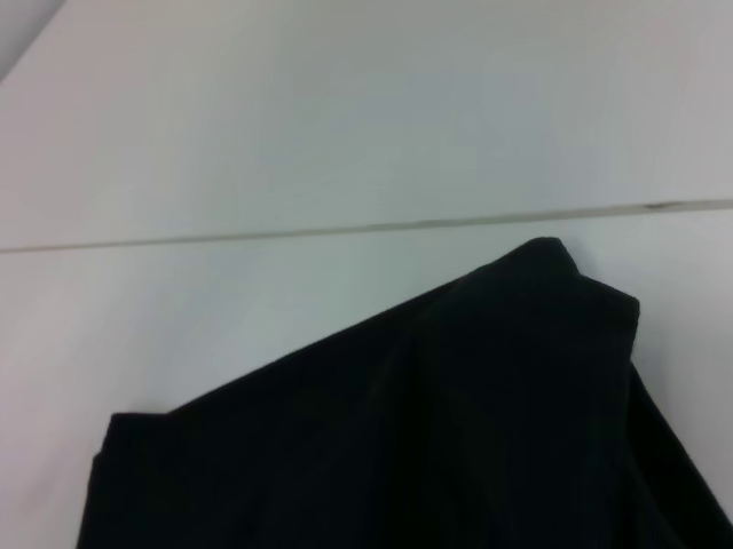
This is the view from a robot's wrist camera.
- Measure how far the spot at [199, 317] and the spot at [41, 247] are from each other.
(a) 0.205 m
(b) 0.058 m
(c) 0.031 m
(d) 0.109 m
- a
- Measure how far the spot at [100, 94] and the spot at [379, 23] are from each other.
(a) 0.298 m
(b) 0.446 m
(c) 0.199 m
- a
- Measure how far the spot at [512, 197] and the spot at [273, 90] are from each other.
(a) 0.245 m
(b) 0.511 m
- a
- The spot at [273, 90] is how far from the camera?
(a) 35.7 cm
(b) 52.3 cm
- b
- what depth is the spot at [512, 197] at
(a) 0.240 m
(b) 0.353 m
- b
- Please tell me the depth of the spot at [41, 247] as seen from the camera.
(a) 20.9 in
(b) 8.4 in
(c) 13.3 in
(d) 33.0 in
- a
